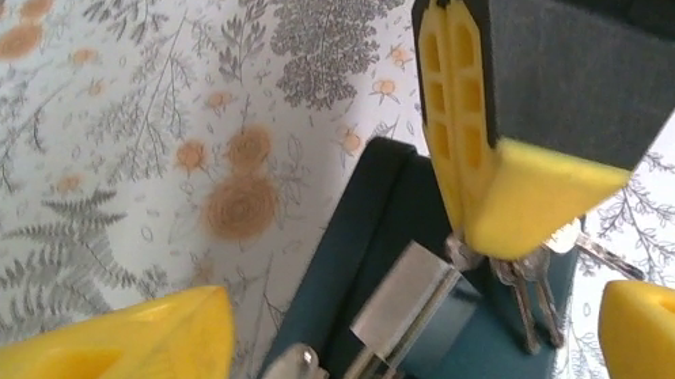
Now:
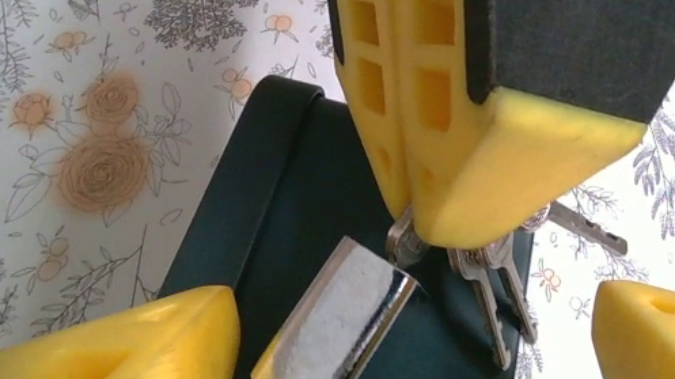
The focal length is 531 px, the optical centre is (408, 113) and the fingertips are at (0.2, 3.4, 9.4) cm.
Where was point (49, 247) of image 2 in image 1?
[199, 265]
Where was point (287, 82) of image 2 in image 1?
[388, 141]
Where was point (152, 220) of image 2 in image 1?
[277, 249]
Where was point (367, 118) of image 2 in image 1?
[440, 162]
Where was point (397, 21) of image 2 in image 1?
[454, 96]
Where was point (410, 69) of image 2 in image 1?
[461, 128]
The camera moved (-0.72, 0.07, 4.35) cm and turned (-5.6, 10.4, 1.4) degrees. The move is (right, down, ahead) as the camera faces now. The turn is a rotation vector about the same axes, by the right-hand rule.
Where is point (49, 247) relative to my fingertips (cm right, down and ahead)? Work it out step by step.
In image 1: (199, 265)
Lens distortion: small, but the point shifts too little to triangulate reliably
Estimated depth: about 23.8 cm
Right of the camera: about -16.3 cm
Down from the camera: about 6.1 cm
Offset = (right, down, depth) - fingertips = (-16.3, 6.1, 23.8) - (0.2, 3.4, 9.4) = (-16.5, 2.7, 14.4) cm
Between the fingers? no
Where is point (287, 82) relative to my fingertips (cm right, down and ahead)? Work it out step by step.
In image 1: (388, 141)
Lens distortion: small, but the point shifts too little to triangulate reliably
Estimated depth: about 13.9 cm
Right of the camera = (x - centre x) * depth / focal length = (287 - 408) * 13.9 / 531 = -3.2 cm
Down from the camera = (y - centre y) * depth / focal length = (82 - 113) * 13.9 / 531 = -0.8 cm
Offset = (right, down, depth) - fingertips = (-3.2, -0.8, 13.9) - (0.2, 3.4, 9.4) = (-3.4, -4.2, 4.5) cm
Between the fingers? no
